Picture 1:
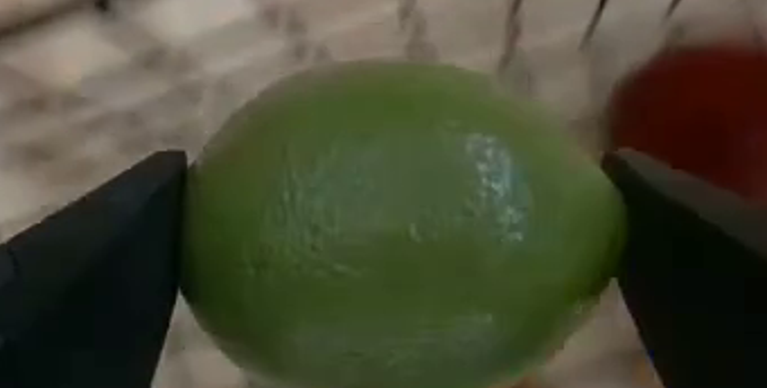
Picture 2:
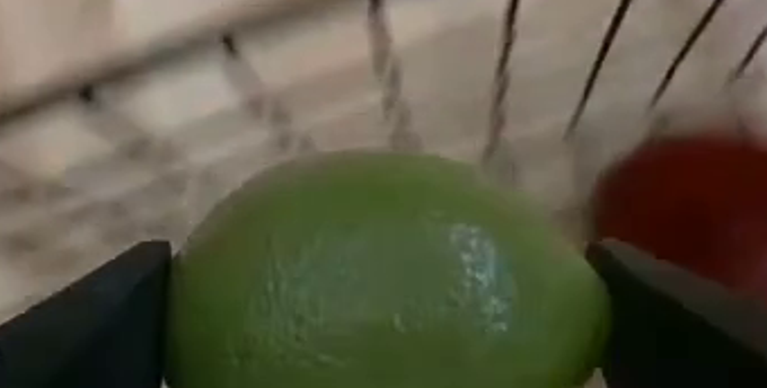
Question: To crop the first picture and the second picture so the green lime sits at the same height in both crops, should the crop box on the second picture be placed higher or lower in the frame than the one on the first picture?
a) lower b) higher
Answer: a

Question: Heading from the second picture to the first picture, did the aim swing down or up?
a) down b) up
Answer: a

